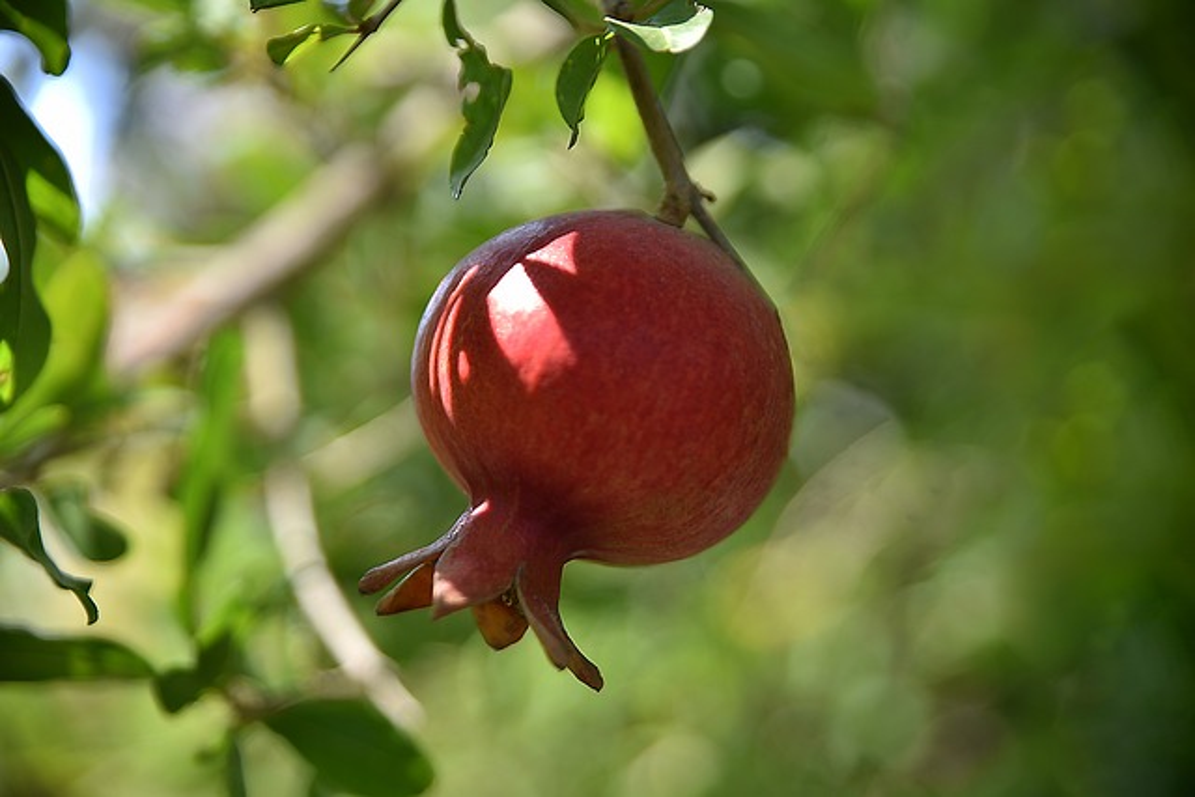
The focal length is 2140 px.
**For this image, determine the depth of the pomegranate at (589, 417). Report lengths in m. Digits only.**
0.398

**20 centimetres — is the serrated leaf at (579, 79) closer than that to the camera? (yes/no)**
no

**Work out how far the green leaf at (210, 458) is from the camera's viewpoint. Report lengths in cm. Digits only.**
55.1

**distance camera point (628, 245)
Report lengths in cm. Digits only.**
40.9

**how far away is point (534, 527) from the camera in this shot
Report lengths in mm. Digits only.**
412

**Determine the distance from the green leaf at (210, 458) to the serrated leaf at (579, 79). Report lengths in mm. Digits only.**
189

